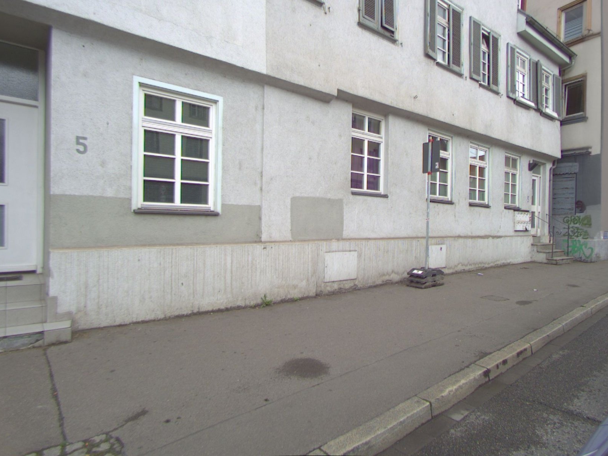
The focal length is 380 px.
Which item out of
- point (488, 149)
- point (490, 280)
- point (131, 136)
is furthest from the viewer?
point (488, 149)

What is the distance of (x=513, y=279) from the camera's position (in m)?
8.49

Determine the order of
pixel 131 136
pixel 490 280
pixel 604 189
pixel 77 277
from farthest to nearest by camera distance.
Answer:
pixel 604 189 → pixel 490 280 → pixel 131 136 → pixel 77 277

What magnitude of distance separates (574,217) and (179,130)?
46.5 feet

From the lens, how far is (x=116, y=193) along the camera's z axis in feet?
15.9

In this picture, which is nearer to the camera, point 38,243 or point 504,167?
point 38,243

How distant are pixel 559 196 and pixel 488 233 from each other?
572 centimetres

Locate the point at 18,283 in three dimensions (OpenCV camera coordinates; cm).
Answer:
(-343, 64, 473)

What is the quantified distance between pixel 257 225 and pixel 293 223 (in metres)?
0.69

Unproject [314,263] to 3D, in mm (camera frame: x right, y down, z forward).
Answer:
(194, 591, 6539)

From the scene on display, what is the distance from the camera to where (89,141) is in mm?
4662

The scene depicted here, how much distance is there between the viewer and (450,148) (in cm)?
951

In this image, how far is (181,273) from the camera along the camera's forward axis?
5.16 metres

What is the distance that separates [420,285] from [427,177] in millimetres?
2349

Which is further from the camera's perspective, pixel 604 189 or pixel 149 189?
pixel 604 189

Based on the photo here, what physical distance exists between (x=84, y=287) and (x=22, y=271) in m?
1.20

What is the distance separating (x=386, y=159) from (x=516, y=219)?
6.21 metres

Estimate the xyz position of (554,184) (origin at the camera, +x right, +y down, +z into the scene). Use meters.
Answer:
(9.59, -1.60, 14.01)

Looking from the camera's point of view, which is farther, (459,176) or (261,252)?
(459,176)

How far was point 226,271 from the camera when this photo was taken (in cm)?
557

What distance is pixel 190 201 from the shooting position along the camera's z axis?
18.1ft

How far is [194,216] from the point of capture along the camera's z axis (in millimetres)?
5436

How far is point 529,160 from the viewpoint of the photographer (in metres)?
12.1
